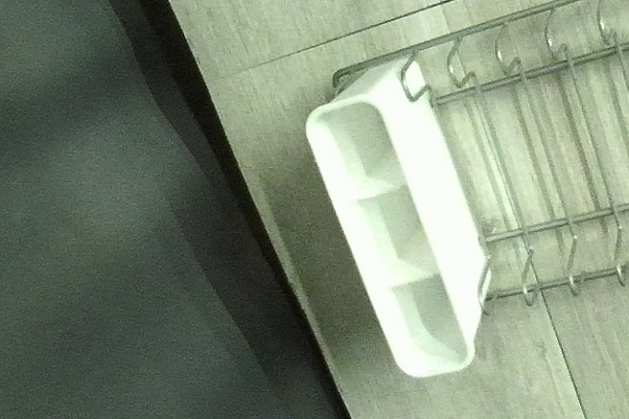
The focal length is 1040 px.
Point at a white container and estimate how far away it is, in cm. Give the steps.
Pixel: (371, 131)
Edge pixels: (355, 79), (457, 370)
Span in the image = √((457 - 355)² + (370 - 79)²) = 308 px
Actual span ≈ 16.6 cm
Distance from the camera = focal length · actual span / span in the image = 1040 · 16.6 / 308 = 56.1 cm
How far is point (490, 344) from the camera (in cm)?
66.0
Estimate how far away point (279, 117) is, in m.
0.631
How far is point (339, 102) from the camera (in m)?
0.510
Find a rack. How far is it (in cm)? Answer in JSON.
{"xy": [570, 105], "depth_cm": 58.1}
